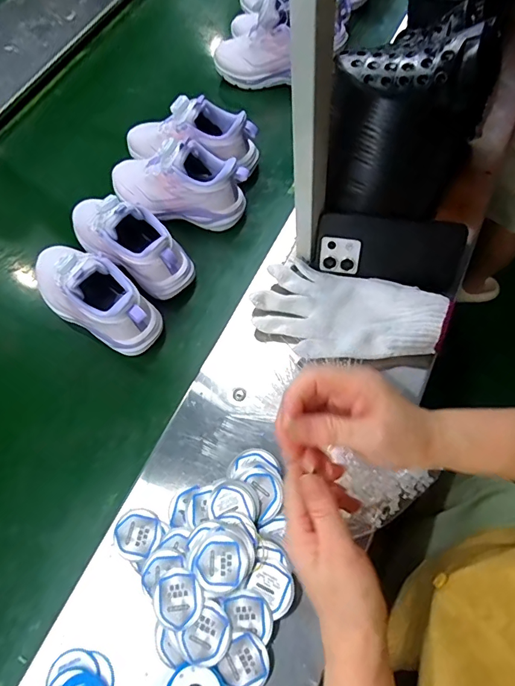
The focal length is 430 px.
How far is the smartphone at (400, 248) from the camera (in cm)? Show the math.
Edges: (316, 242), (461, 260)
Actual span parallel to the image plane ≈ 17.2 cm
Span in pixels = √((461 - 316)² + (260 - 242)²) = 146 px
Distance from the camera = focal length × actual span / span in pixels = 430 × 17.2 / 146 = 50.7 cm
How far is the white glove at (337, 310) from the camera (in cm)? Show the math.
Edges: (249, 298), (437, 342)
Actual span parallel to the image plane ≈ 22.1 cm
Span in pixels = √((437 - 249)² + (342 - 298)²) = 193 px
Distance from the camera = focal length × actual span / span in pixels = 430 × 22.1 / 193 = 49.2 cm
